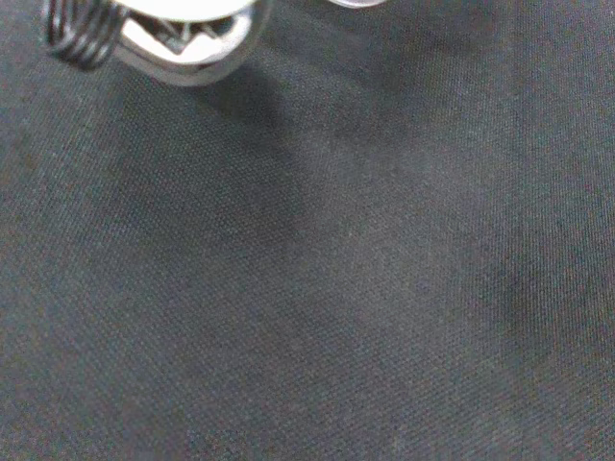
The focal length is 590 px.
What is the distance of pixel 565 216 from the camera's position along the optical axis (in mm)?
129

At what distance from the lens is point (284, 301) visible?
107 mm

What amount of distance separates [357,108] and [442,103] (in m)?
0.021

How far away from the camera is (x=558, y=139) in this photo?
0.457 feet

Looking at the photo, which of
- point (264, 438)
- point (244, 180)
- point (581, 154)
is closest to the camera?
point (264, 438)

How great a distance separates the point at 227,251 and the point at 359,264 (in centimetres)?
2.6

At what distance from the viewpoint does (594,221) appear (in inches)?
5.13

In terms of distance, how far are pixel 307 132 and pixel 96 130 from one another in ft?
0.139

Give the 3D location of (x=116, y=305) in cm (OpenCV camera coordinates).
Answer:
(-3.3, 1.3, 10.0)

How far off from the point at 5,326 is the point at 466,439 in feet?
0.259

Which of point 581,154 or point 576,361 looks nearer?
point 576,361

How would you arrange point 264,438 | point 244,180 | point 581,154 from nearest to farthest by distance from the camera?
point 264,438, point 244,180, point 581,154

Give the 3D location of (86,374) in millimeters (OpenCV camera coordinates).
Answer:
(-36, 23, 94)

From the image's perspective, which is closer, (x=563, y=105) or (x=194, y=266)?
(x=194, y=266)

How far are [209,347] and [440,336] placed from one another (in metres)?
0.043

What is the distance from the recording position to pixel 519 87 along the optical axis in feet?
0.474

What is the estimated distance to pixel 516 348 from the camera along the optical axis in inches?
4.42

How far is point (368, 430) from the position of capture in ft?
0.326

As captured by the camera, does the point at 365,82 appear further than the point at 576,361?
Yes

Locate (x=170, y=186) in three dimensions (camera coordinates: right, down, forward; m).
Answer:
(-0.027, -0.009, 0.113)

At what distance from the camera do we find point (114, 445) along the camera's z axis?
0.297 ft

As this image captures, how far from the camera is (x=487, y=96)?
14.1cm
